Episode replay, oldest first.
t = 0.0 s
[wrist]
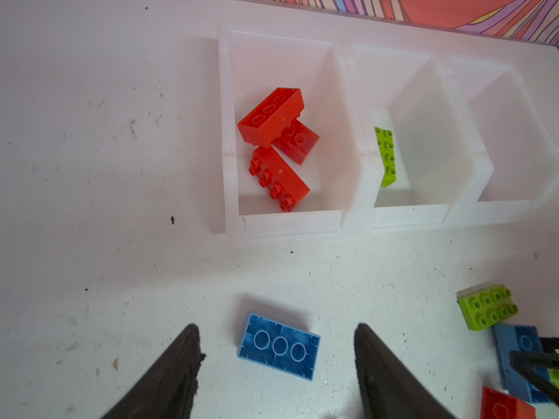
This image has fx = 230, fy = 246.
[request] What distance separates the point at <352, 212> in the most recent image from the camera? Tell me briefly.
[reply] Around 21.3 cm.
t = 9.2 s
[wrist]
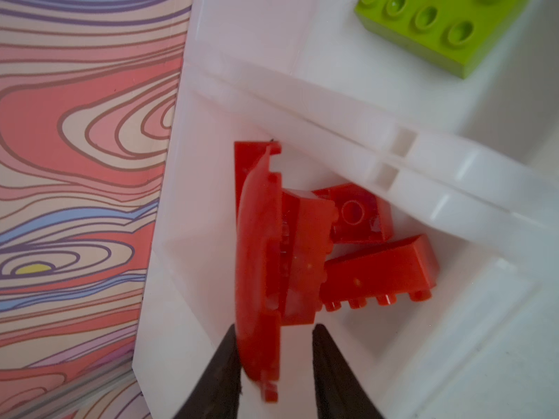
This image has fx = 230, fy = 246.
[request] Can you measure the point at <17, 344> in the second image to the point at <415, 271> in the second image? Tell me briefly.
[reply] roughly 52.6 cm
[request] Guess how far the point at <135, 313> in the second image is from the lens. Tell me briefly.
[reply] About 46.4 cm.
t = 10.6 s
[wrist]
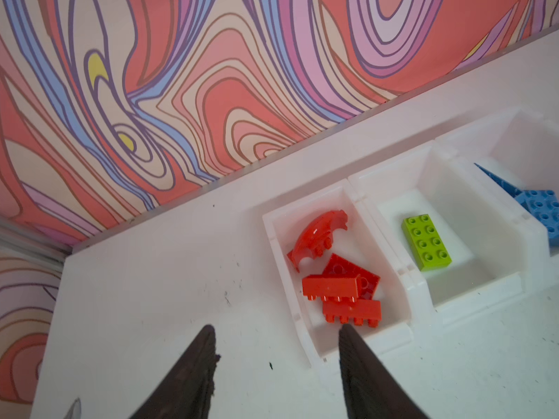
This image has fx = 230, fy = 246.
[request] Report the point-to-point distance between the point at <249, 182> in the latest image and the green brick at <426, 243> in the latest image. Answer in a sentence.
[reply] My estimate is 30.0 cm.
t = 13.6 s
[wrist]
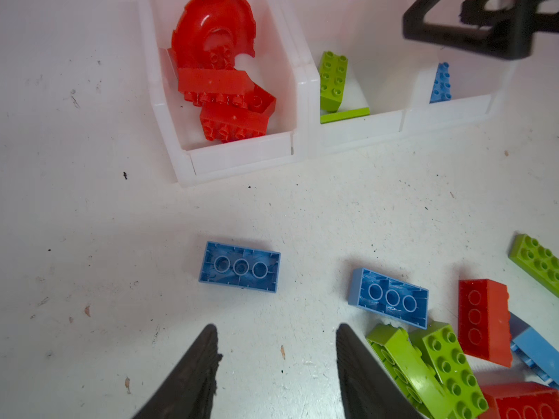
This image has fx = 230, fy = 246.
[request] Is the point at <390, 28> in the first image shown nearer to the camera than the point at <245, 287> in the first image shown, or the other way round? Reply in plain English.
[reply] Looks like the point at <245, 287> in the first image shown.
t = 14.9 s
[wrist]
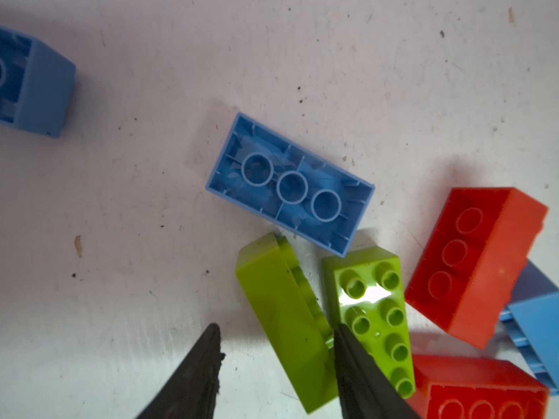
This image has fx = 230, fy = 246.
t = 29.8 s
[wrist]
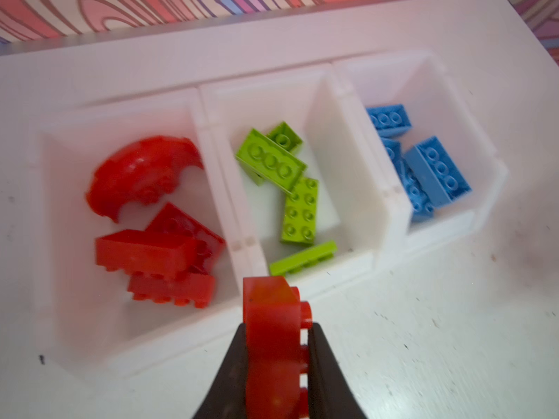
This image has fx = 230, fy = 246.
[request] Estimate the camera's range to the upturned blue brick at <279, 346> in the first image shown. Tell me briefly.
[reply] 19.5 cm or so.
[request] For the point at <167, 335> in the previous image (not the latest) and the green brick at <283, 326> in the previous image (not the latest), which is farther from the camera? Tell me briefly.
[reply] the point at <167, 335> in the previous image (not the latest)
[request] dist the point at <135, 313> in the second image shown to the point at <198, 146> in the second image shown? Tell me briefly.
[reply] About 38.1 cm.
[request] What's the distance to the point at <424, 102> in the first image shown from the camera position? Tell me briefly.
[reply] Depth: 27.5 cm.
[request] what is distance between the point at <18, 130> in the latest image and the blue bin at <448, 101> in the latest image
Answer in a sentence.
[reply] It comes to 43.5 cm.
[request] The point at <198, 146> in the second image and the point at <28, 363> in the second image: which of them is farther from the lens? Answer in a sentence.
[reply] The point at <28, 363> in the second image is further away.
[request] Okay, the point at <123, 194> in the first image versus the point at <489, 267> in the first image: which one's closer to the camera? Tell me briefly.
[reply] The point at <123, 194> in the first image, I think.
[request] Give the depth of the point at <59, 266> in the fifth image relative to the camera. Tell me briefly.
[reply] 11.1 cm, roughly.
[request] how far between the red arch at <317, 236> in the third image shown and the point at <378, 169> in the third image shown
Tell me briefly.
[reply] Close to 11.3 cm.
